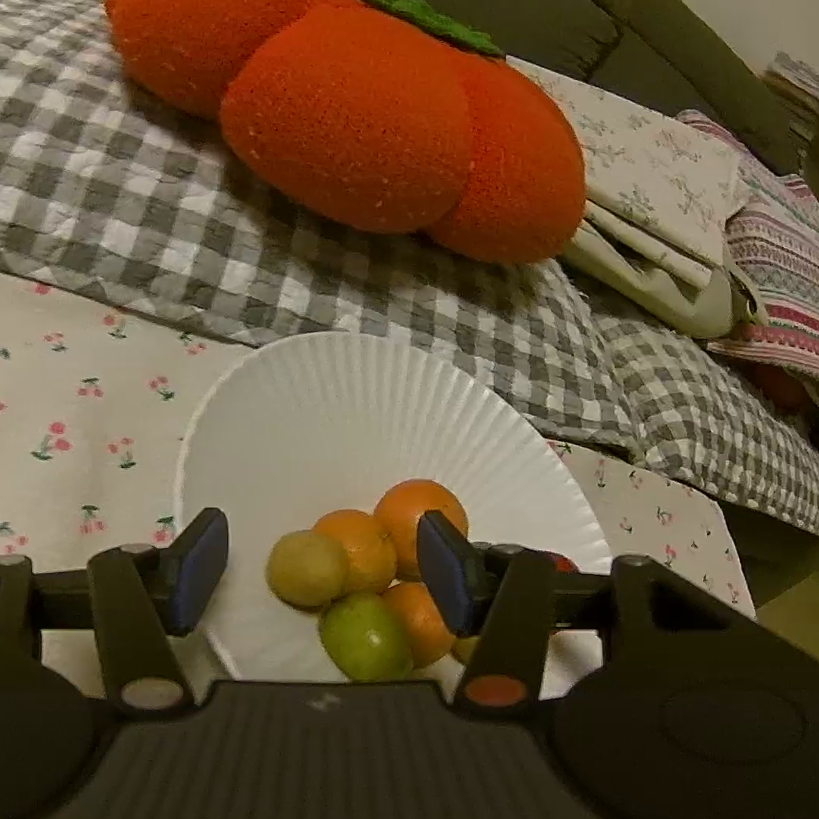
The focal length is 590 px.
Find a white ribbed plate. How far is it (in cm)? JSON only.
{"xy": [320, 421], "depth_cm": 25.7}
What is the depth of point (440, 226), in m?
0.312
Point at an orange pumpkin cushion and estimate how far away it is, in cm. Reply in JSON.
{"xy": [376, 124], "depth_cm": 25.4}
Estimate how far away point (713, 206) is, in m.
0.490
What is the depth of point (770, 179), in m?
0.571
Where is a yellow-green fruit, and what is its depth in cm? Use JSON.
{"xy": [306, 570], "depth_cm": 18.7}
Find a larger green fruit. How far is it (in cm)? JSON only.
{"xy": [363, 637], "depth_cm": 18.1}
